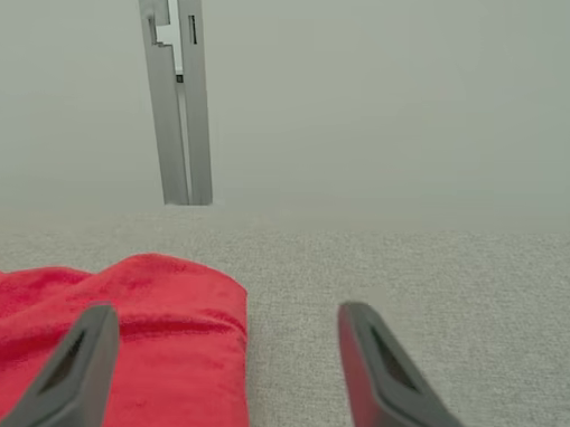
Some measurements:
- Which is nearer in depth, the surface at <236, 7> or the surface at <93, 413>?
- The surface at <93, 413>
- the surface at <162, 191> further than 150 cm from cam
(yes/no)
- No
- Looking at this photo, what's the depth of the surface at <188, 70>?
- 77.4 cm
- Is the surface at <483, 424> at less than 20 cm from the camera? (yes/no)
- No
- Estimate the true distance between the surface at <162, 191> and the surface at <314, 112>.
- 25.1 cm
- Quick one: depth of the surface at <454, 191>?
- 82.5 cm
- Let me check the distance from the surface at <188, 70> to the surface at <236, 7>.
- 10.3 cm
